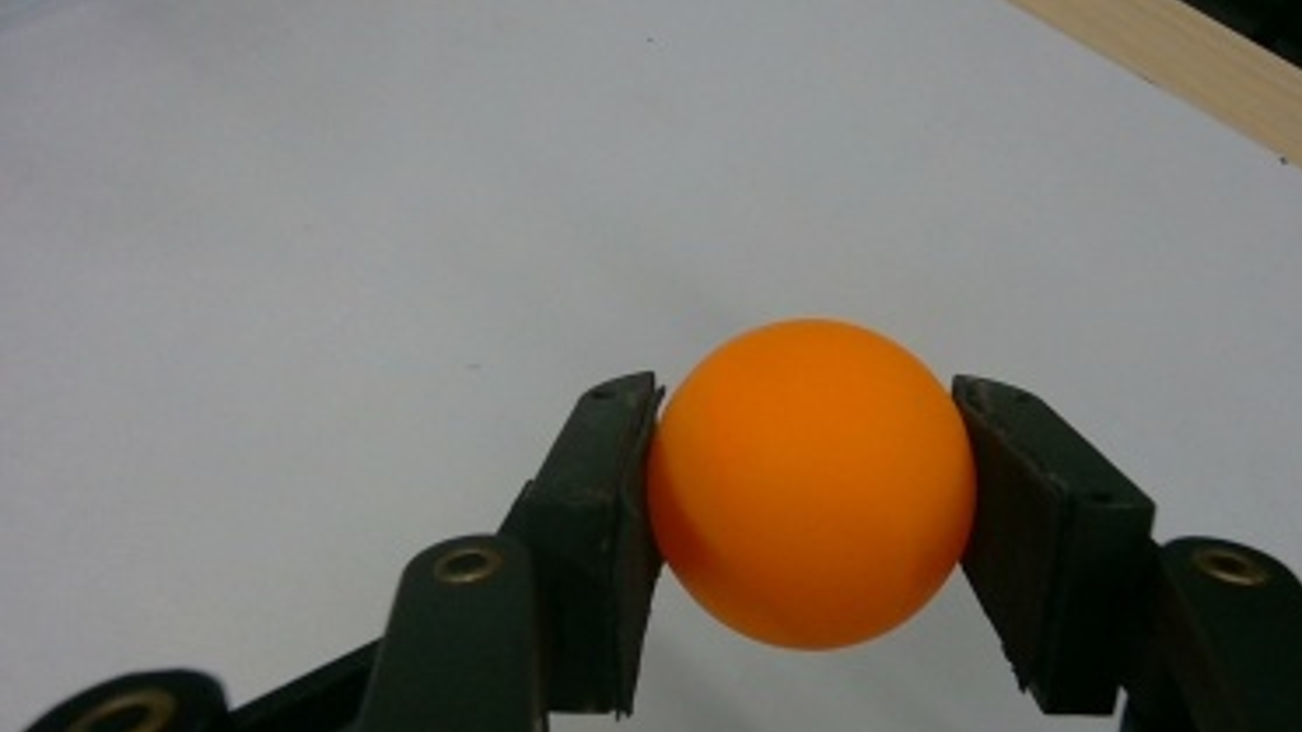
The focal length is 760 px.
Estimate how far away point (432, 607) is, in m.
0.06
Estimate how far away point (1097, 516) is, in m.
0.07
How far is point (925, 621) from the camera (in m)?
0.18
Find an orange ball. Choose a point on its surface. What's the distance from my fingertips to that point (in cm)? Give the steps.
Where the fingertips would meet: at (800, 436), depth ≈ 11.2 cm
Orange ball: at (810, 460), depth ≈ 7.4 cm
Ahead = object depth - fingertip depth = 7.4 - 11.2 = -3.8 cm
Right of the fingertips ≈ -0.2 cm
Down from the fingertips ≈ 0.0 cm
Total distance = √(ahead² + right² + down²) = √((-3.8)² + (-0.2)² + 0.0²) = 3.8 cm
